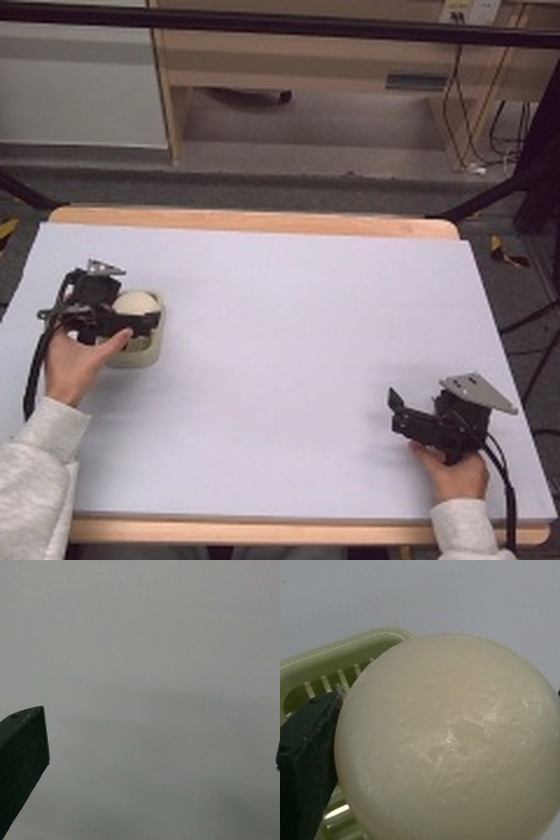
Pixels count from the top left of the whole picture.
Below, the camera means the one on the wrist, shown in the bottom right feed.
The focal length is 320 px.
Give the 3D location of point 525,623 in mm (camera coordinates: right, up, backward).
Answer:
(70, 51, -212)

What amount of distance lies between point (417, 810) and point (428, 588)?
18.1 cm

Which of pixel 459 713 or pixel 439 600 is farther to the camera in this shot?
pixel 439 600

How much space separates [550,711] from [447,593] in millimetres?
160

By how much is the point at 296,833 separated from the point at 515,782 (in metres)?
0.05

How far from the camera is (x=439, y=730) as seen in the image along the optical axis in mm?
73

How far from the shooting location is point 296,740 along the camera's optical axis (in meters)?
0.07

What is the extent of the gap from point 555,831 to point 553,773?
101mm

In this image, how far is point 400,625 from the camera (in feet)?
0.67

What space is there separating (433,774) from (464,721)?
1.4 cm

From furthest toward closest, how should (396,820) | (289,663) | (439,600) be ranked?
(439,600), (289,663), (396,820)

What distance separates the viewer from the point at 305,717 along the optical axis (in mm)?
81

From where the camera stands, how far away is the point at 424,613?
0.687ft

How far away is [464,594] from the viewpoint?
8.64 inches

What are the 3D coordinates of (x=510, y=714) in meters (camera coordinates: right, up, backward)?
(0.022, -0.003, -0.076)

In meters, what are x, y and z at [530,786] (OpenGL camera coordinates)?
(0.025, -0.019, -0.072)

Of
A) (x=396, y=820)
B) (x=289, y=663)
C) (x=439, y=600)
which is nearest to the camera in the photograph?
(x=396, y=820)

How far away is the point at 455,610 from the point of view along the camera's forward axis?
0.21 m

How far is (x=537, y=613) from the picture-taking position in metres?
0.22

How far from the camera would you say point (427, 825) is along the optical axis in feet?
0.22

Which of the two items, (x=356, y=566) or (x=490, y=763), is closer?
(x=490, y=763)
